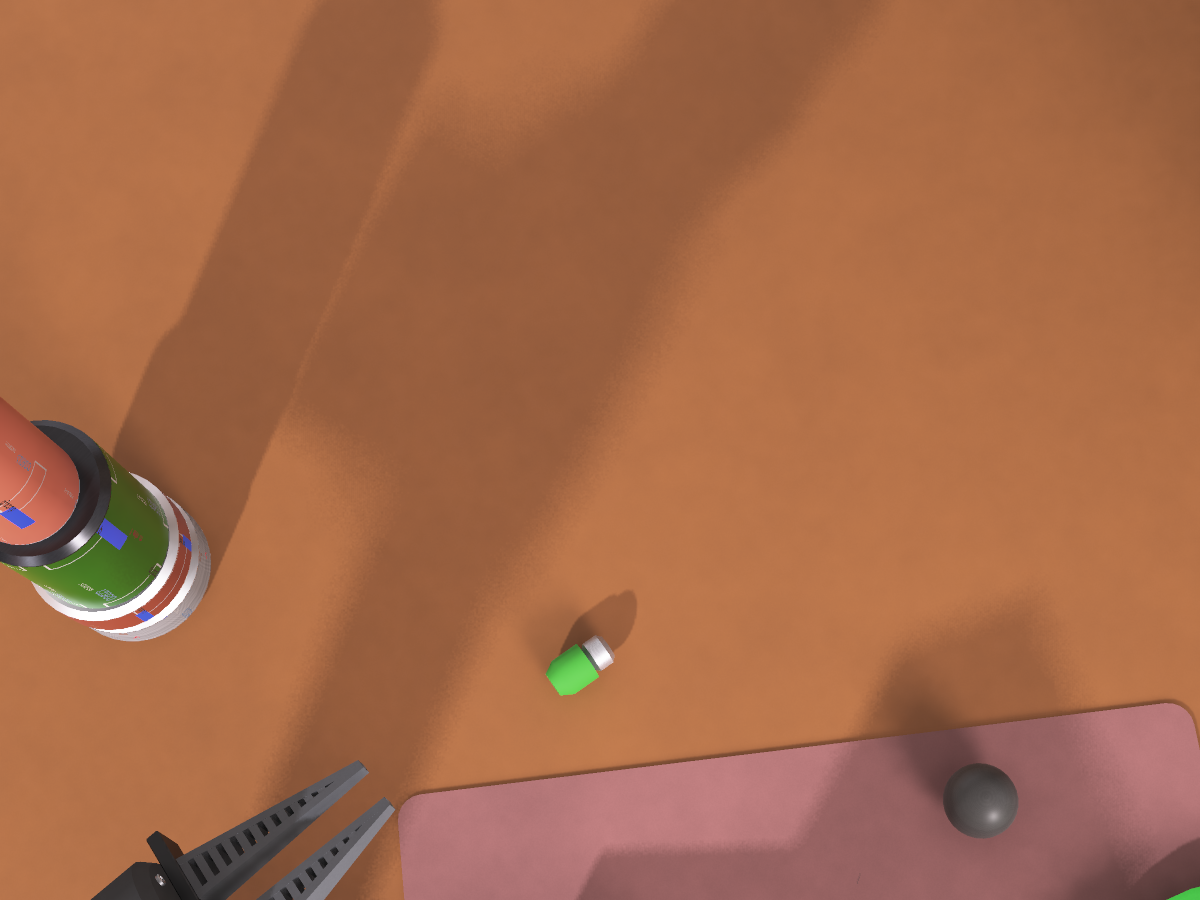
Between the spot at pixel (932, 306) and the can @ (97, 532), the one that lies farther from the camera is the spot at pixel (932, 306).
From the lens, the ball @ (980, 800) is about 930 millimetres away.
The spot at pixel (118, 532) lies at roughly 878 millimetres from the camera.
